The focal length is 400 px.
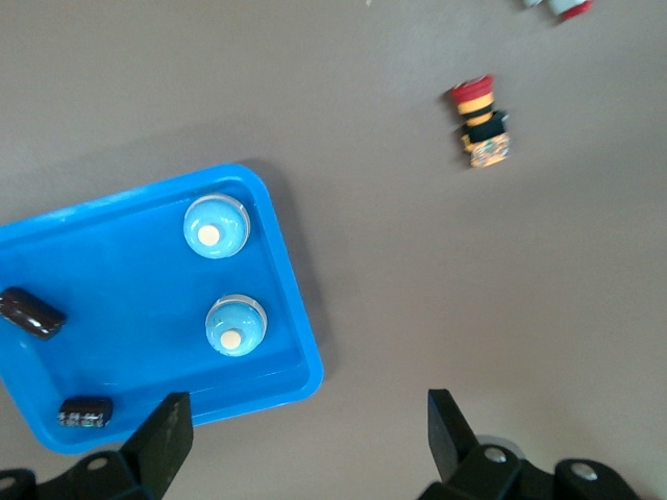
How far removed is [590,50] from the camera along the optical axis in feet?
1.24

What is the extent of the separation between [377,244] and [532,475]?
1.077 ft

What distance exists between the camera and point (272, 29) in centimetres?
36.3

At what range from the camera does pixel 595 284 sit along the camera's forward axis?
0.45 m

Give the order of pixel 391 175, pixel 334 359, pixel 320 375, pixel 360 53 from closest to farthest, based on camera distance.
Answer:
pixel 360 53
pixel 391 175
pixel 320 375
pixel 334 359

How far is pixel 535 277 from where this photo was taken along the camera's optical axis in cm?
44.1

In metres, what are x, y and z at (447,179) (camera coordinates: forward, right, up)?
(0.407, 0.113, 0.073)

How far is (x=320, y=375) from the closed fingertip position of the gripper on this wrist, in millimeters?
277

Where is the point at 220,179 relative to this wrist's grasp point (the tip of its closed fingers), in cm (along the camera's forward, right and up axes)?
(20.3, -9.4, 12.5)

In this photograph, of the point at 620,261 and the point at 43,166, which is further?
the point at 620,261

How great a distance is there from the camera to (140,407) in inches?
18.21

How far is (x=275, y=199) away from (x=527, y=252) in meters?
0.27

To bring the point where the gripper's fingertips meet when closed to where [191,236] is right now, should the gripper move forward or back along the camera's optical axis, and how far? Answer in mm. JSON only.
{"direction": "forward", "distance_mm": 210}

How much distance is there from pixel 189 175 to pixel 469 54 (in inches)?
11.11

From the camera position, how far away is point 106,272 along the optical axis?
1.381 ft

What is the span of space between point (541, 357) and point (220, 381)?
375mm

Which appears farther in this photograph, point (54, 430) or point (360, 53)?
point (54, 430)

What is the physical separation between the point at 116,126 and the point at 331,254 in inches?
9.58

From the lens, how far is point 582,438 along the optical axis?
0.51m

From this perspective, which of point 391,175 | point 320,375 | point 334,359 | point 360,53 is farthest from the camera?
point 334,359

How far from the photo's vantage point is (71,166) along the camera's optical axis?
39.1 centimetres

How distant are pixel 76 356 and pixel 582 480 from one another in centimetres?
50.2

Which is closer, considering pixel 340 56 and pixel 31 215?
pixel 340 56

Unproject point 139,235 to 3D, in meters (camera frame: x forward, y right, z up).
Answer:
(0.411, -0.201, 0.016)

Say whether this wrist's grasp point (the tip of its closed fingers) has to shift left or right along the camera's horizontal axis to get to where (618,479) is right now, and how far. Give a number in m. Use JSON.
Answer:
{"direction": "right", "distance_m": 0.077}

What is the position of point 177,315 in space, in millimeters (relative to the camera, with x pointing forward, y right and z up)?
(438, -172, -69)

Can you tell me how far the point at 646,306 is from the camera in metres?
0.46
